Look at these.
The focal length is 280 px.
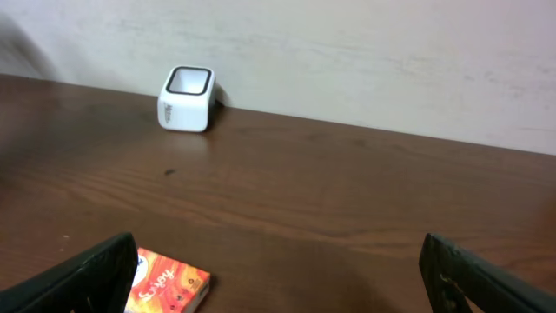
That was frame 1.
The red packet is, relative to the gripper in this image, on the left.
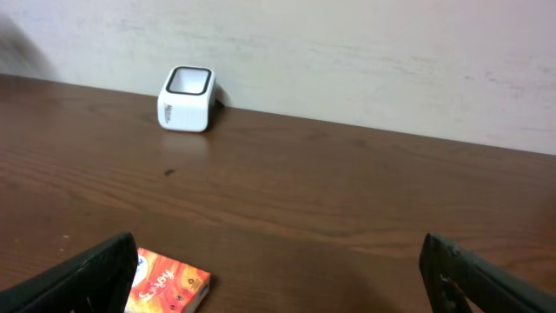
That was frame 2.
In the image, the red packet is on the left.
